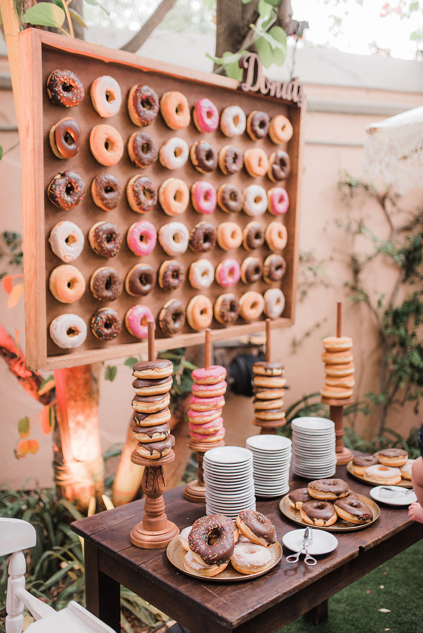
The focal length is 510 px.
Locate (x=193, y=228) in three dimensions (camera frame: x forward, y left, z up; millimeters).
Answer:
(2141, 77, 369)

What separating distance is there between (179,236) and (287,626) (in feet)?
6.22

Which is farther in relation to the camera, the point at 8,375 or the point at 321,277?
the point at 321,277

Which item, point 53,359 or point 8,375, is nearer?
point 53,359

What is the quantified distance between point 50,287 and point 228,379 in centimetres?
190

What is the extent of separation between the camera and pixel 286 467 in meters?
1.82

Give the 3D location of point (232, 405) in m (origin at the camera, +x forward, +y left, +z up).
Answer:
(3.74, -0.15, -0.65)

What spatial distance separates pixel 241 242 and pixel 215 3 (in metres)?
2.06

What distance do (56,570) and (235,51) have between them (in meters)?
2.69

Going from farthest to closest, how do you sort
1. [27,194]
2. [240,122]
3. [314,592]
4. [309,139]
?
[309,139]
[240,122]
[27,194]
[314,592]

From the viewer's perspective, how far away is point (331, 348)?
7.18ft

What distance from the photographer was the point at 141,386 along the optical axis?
1.48 metres

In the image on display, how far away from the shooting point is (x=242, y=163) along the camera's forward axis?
7.48 feet

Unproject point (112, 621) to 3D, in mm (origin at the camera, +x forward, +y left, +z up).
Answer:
(1593, 307, -949)

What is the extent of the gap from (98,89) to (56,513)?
1980 millimetres

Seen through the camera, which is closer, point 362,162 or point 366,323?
point 362,162

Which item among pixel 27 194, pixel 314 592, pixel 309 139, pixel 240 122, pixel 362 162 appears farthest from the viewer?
pixel 309 139

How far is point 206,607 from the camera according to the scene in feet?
3.90

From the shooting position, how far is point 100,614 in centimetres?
157

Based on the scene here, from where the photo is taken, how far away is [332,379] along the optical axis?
2201mm

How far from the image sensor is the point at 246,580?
4.28 feet

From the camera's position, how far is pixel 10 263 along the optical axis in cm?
299

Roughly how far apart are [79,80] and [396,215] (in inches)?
124
